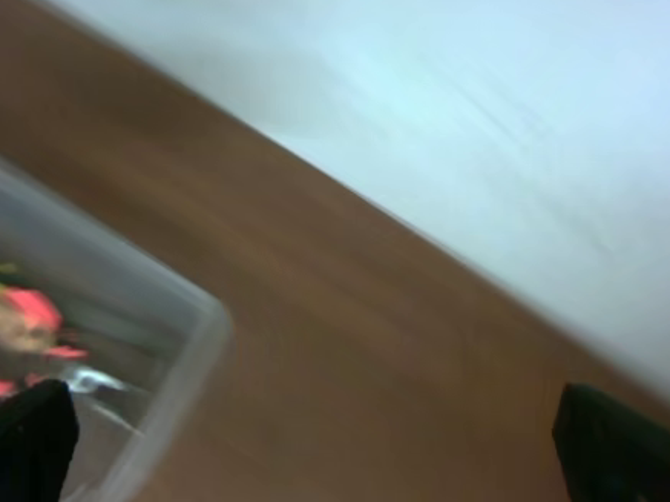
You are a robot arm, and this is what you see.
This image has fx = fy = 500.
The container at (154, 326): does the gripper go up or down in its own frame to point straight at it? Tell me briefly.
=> Move down.
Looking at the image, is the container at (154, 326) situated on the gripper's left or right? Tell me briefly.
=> Going by the photo, left.
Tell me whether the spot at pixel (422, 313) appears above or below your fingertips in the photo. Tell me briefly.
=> In the photo, the spot at pixel (422, 313) is above the fingertips.
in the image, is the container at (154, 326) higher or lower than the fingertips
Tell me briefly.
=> The container at (154, 326) is higher in the image.
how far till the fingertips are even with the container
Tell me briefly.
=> About 10.9 in along the axis.
